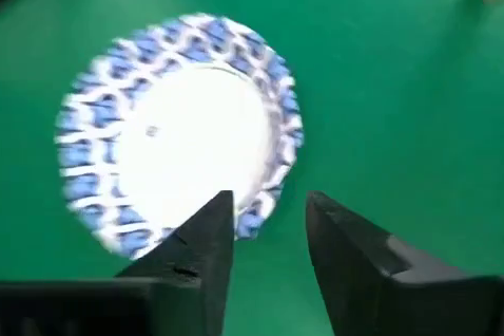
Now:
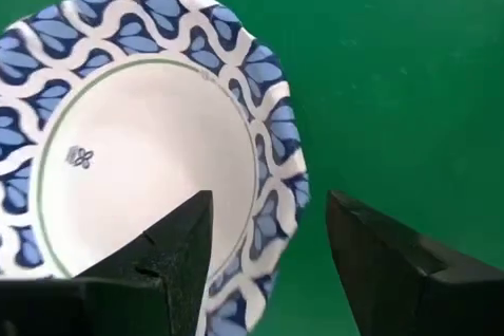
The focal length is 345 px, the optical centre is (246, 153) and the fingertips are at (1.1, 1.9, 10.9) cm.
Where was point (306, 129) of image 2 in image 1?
[303, 116]
